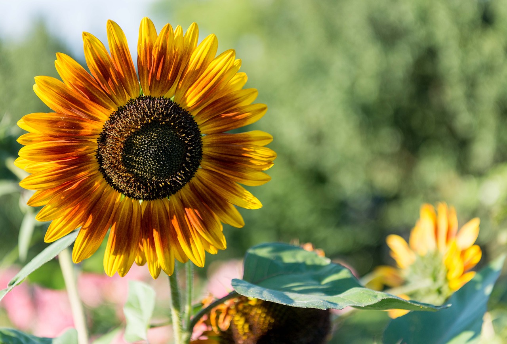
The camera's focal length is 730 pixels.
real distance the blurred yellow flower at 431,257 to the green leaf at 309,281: 0.205 m
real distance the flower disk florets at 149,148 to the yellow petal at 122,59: 0.057 m
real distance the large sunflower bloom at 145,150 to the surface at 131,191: 0.026 m
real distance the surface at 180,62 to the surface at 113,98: 0.042 m
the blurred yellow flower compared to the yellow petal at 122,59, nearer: the yellow petal
